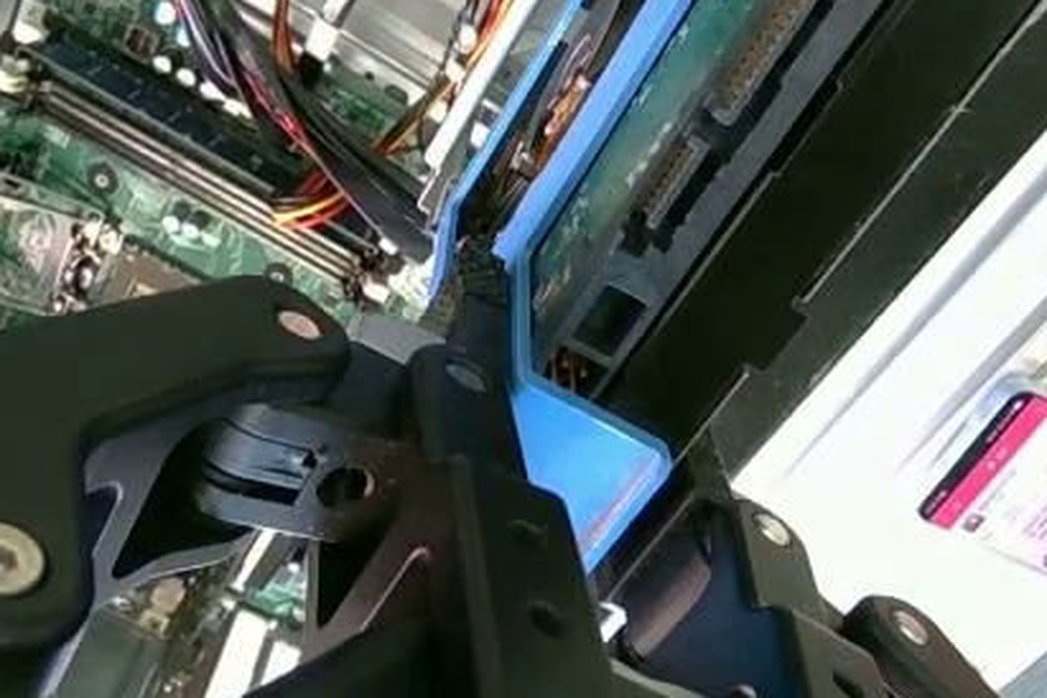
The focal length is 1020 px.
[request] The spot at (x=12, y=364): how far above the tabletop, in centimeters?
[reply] 31.3 cm.
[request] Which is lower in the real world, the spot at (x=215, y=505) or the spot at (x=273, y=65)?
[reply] The spot at (x=273, y=65).
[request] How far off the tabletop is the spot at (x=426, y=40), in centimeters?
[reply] 0.0 cm.
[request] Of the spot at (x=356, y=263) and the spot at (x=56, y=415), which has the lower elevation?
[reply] The spot at (x=356, y=263).
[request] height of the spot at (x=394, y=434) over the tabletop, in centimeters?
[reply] 29.2 cm.
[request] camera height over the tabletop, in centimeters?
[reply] 38.5 cm.
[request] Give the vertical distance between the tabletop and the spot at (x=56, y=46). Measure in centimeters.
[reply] 2.5 cm.
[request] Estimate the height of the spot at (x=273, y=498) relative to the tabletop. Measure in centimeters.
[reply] 29.6 cm.
